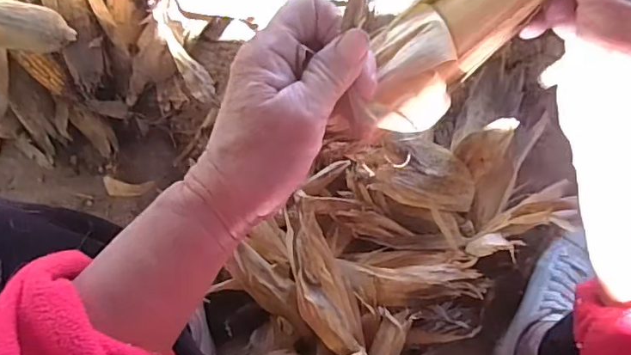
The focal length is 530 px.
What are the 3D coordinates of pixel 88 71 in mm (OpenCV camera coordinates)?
(-314, -144, 735)

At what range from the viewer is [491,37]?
301 mm

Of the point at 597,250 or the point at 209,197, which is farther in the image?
the point at 597,250

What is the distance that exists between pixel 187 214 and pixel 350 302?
14.78 inches

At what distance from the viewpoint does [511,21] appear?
295 mm

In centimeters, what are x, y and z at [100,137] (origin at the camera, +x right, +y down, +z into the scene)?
(-31.5, -5.7, 76.7)

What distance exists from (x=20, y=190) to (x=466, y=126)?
26.50 inches

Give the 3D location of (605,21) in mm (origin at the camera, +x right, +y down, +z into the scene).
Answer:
(137, -73, 268)

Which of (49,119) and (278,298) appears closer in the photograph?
(278,298)

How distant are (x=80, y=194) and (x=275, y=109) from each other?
2.045 feet

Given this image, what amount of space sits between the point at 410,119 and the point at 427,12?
0.201ft

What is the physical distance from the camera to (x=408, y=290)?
1.936 feet

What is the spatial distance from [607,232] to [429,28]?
0.145 meters

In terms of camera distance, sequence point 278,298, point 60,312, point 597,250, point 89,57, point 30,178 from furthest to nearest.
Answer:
point 30,178, point 89,57, point 278,298, point 597,250, point 60,312

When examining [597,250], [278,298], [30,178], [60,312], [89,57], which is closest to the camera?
[60,312]

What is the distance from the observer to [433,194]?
0.633 meters

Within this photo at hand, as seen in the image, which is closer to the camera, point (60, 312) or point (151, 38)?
point (60, 312)

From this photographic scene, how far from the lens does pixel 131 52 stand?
0.749m

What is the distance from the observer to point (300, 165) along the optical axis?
264 mm

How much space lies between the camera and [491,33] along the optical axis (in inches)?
11.72

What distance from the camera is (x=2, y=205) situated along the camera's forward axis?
324 millimetres

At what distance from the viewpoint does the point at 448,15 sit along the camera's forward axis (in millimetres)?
301

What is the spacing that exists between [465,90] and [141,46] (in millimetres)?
456
